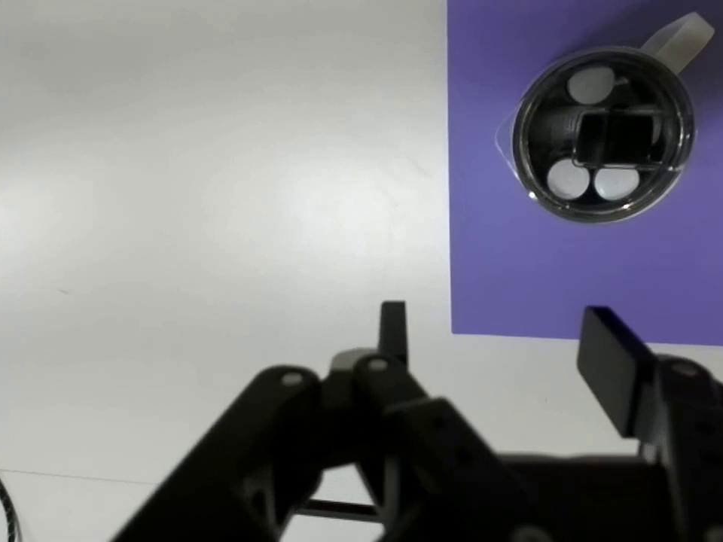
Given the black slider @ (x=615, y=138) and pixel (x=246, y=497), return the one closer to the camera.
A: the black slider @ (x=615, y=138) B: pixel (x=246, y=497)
B
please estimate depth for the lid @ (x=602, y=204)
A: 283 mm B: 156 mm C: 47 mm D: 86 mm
A
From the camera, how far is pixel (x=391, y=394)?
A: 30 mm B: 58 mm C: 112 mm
C
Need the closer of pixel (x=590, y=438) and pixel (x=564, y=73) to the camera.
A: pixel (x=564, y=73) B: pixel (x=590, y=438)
A
